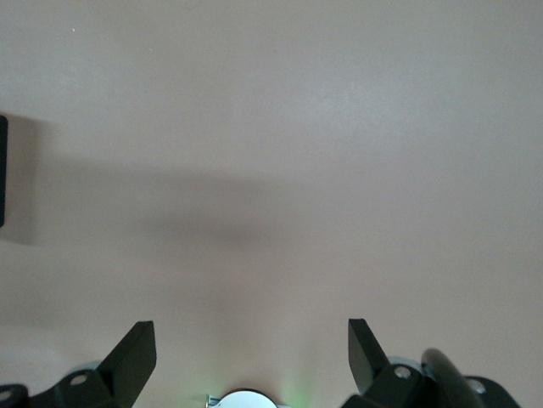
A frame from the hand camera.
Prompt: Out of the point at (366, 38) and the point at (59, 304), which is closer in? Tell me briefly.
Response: the point at (366, 38)

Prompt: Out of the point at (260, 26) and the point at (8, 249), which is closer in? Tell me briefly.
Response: the point at (260, 26)

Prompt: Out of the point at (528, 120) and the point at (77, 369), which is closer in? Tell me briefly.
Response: the point at (528, 120)

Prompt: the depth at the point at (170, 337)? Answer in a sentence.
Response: It's about 27.5 inches away.

